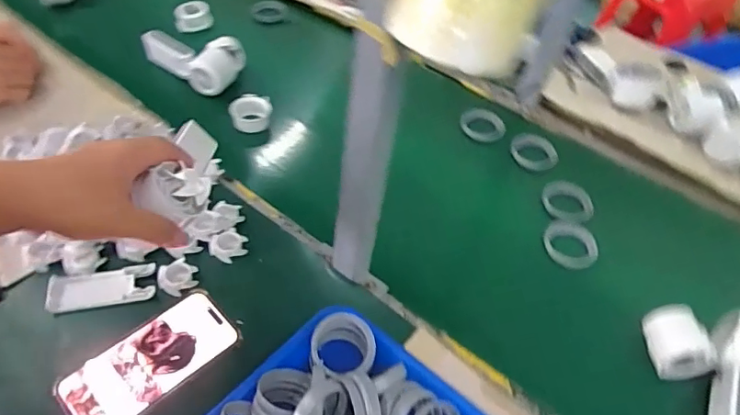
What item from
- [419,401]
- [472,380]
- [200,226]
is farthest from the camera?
[200,226]

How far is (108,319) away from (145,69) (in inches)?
33.58

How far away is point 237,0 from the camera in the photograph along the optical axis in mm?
1111

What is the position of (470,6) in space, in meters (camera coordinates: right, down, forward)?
(0.055, -0.111, 0.303)

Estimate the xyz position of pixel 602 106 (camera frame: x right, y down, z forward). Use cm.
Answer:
(37.1, -16.3, 89.3)

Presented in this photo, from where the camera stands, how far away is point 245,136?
31.23 inches

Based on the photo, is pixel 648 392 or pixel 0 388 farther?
pixel 648 392

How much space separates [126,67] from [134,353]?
955mm

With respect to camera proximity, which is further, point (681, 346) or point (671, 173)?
point (671, 173)

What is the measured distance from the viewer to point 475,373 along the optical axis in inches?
21.54

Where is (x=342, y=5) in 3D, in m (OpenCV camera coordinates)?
(-0.056, -0.397, 1.064)

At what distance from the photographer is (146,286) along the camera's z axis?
1.865 feet

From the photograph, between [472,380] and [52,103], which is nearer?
[472,380]

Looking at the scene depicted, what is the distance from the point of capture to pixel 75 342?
0.57 metres

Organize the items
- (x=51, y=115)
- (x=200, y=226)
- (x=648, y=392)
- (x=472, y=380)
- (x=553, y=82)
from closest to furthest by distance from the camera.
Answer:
(x=472, y=380) < (x=200, y=226) < (x=648, y=392) < (x=51, y=115) < (x=553, y=82)

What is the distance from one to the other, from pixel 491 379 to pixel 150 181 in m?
0.38

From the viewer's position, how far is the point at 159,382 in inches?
19.43

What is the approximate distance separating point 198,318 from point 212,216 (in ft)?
0.45

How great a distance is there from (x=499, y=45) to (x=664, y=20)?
6.879ft

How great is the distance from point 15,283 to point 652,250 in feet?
2.77

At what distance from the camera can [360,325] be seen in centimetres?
52.5

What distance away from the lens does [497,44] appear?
12.74 inches

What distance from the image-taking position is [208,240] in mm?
612
